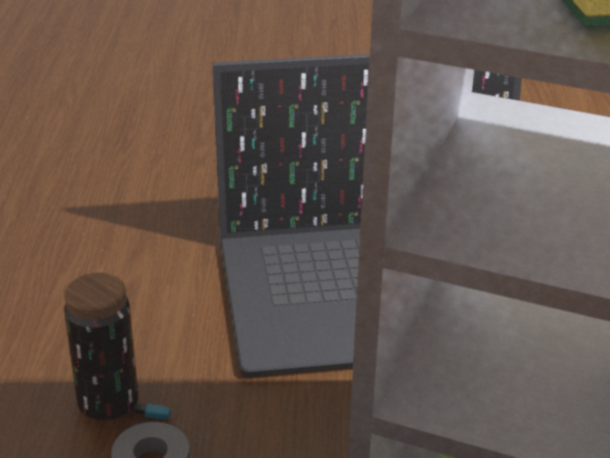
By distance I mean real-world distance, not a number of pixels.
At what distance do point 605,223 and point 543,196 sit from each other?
0.050 metres

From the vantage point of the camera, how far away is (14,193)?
4.553 feet

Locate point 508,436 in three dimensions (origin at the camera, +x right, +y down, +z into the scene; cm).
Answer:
(15.1, 15.4, 80.2)

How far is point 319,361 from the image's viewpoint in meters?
1.112

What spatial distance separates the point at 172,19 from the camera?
6.056ft

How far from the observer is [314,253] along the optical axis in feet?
4.153

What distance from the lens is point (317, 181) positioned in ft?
4.177

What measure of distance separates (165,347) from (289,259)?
0.635ft

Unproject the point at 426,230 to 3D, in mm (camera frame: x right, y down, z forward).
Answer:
(83, 1, 744)

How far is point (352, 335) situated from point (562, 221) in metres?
0.428

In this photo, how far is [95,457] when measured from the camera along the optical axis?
1013mm

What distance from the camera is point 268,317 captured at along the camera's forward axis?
1.169 metres

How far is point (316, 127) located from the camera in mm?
1242

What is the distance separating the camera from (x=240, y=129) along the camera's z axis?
1.228 meters

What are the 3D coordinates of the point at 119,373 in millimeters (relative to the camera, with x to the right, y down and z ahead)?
(-176, 136, 1020)

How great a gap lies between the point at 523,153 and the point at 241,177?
1.599 ft

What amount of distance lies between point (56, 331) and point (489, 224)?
58.3cm
